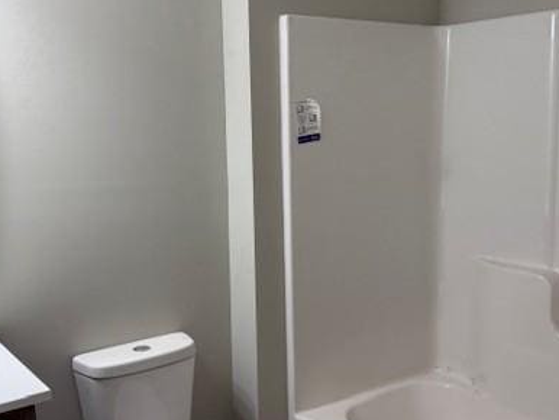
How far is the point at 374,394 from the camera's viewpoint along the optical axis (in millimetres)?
2552

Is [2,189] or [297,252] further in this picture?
[297,252]

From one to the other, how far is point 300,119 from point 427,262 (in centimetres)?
83

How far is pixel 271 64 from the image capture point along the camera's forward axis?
90.6 inches

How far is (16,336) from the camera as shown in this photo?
6.79 feet

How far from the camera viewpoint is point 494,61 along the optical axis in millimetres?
2449

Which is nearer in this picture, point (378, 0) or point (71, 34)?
point (71, 34)

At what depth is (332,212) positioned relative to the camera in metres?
2.43

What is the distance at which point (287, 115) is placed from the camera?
2306mm

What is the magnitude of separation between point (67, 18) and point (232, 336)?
1203mm

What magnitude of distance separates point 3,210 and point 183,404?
818 mm

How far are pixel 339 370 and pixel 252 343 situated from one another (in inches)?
14.1

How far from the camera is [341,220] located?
2457mm

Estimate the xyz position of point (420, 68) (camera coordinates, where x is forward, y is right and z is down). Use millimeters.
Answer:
(2604, 527, -525)

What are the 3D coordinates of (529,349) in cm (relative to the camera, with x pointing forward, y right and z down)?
(238, 88, 49)

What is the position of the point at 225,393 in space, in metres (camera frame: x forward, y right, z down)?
(2.53, -0.20, 0.68)

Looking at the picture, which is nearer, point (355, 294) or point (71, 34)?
point (71, 34)

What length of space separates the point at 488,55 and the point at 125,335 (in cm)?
159

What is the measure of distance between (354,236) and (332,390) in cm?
57

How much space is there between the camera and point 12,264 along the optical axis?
204 centimetres

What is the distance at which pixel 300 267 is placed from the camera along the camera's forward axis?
238cm
